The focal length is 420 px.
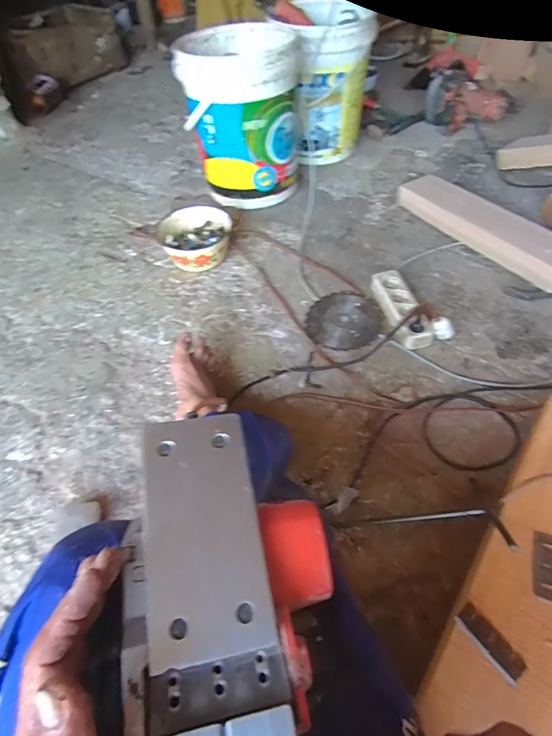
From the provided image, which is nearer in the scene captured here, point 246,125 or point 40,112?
point 246,125

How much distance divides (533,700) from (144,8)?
112.94 inches

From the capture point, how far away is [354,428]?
0.77 metres

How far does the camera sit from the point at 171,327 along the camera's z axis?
0.96 m

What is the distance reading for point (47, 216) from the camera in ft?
4.07

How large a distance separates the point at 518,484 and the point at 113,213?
1209mm

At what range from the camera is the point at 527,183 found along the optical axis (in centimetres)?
117.8

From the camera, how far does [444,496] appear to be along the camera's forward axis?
68.0 centimetres

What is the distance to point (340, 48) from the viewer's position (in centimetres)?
111.5

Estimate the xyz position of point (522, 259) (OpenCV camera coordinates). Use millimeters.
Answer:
(567, -249, 969)

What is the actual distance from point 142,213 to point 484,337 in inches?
38.72

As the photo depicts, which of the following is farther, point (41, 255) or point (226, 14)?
point (226, 14)

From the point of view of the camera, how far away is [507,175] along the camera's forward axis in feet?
4.04

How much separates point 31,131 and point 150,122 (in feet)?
1.59

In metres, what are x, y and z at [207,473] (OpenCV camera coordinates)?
(-0.049, 0.076, 0.304)

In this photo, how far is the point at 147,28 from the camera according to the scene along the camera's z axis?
222.2cm

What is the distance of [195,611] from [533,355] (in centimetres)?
81.5

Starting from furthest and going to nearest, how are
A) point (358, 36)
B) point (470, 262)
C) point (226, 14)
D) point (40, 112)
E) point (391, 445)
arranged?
1. point (40, 112)
2. point (226, 14)
3. point (358, 36)
4. point (470, 262)
5. point (391, 445)

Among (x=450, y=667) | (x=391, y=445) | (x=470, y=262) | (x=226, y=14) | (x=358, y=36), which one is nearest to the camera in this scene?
(x=450, y=667)

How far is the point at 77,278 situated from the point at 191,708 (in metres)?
1.02

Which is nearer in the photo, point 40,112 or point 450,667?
point 450,667

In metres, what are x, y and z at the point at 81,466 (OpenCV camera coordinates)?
(-0.345, 0.175, 0.754)

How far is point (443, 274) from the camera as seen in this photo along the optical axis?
99.0cm
